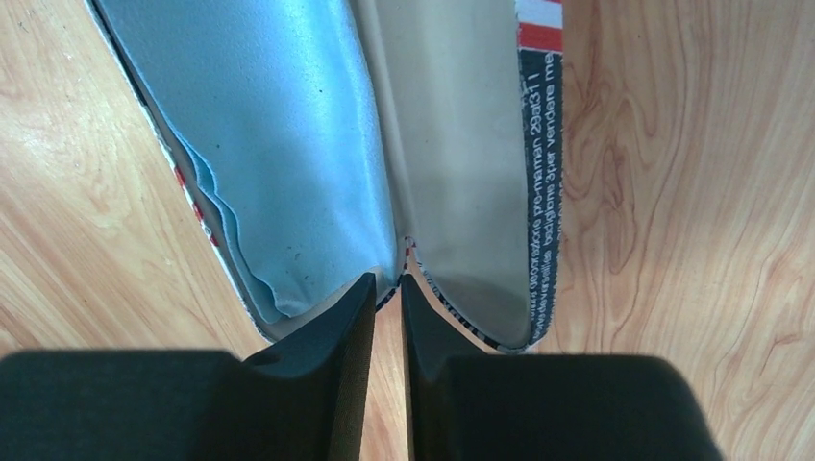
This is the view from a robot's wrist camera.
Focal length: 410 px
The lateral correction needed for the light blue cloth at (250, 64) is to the left.
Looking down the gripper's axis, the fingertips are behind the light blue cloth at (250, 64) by 2.3 centimetres.
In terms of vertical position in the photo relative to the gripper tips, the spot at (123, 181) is further up.
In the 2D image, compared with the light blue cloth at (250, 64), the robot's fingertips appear lower.
